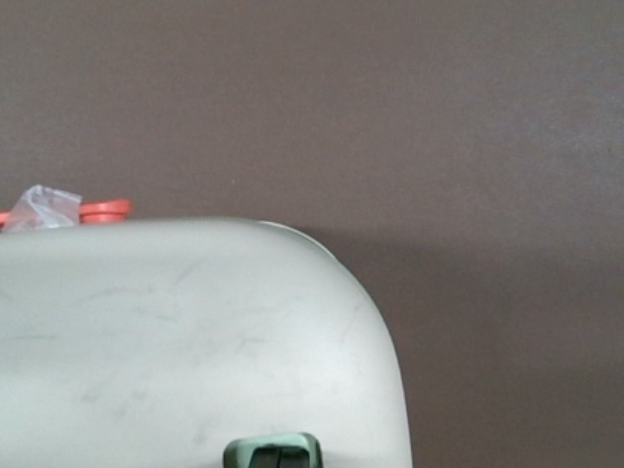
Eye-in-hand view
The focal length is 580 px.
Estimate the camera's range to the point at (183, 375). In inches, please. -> 6.0 in
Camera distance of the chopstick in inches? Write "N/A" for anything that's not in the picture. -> N/A
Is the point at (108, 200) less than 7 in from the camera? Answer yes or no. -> No
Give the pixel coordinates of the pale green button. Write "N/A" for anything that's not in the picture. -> (278, 441)
